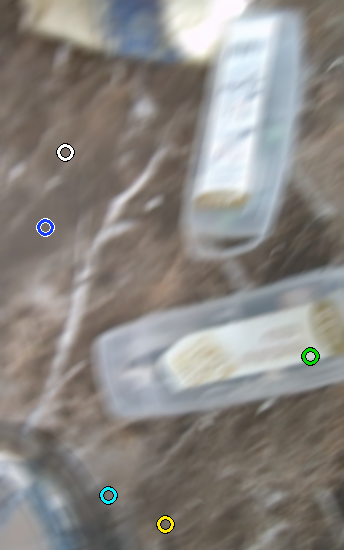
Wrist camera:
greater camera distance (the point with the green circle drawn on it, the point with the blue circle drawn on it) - the point with the blue circle drawn on it
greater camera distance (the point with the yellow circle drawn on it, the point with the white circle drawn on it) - the point with the white circle drawn on it
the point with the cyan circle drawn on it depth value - 17 cm
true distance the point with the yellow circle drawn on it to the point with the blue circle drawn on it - 17 cm
